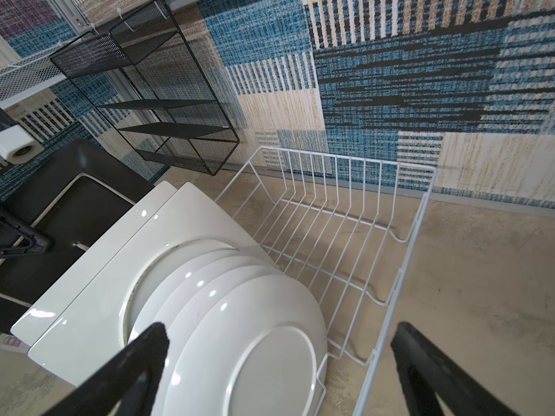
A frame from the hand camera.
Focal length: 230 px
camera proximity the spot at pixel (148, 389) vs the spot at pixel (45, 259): The spot at pixel (148, 389).
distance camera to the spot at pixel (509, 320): 286 millimeters.
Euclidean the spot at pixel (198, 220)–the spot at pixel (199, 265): 54 millimeters.
